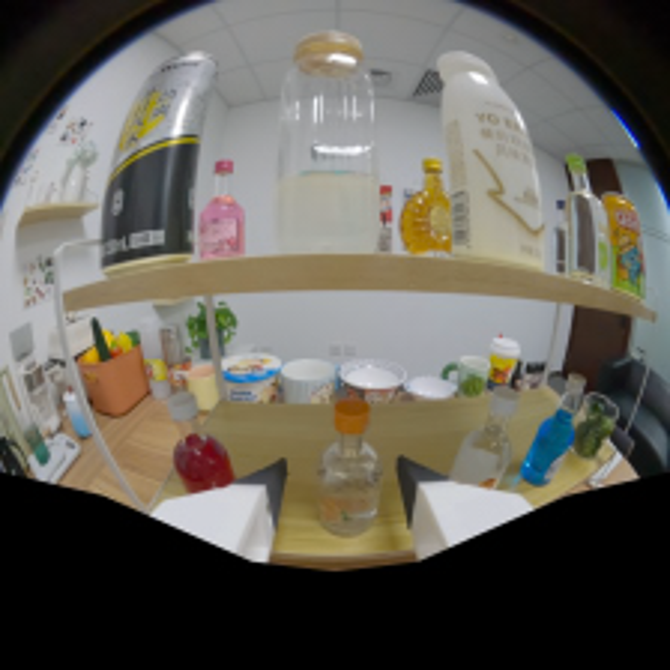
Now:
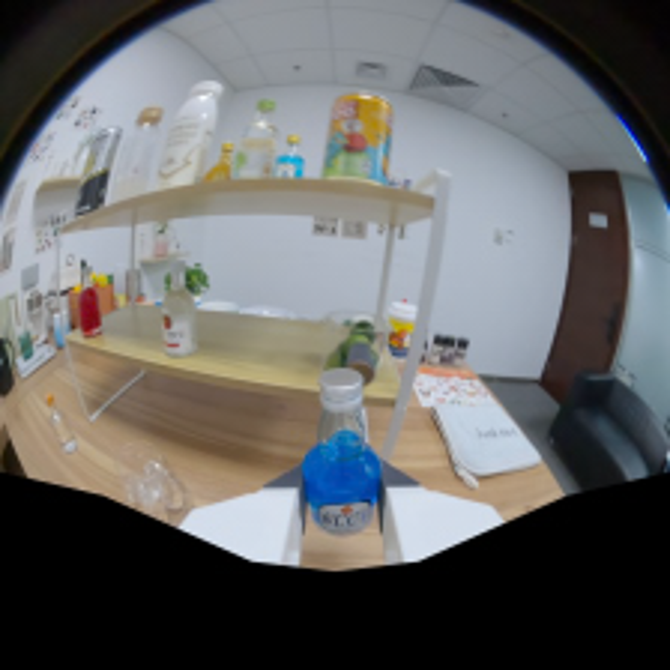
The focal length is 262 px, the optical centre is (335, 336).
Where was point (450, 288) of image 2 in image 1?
[476, 298]
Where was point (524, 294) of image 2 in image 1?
hidden
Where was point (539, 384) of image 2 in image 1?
[562, 375]
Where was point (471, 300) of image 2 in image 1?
[496, 306]
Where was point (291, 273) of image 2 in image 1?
[317, 301]
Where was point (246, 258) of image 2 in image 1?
hidden
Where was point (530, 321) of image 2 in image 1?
[549, 318]
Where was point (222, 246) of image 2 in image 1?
hidden
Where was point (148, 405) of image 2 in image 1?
hidden
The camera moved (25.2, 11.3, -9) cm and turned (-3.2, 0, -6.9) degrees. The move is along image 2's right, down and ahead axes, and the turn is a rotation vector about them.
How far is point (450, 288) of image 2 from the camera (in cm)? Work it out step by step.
Match in image 1: (476, 298)
Lens distortion: too large to triangulate
Depth: about 198.9 cm
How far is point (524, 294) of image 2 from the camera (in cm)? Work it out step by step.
Match in image 1: hidden, so can't triangulate
Depth: about 197.1 cm
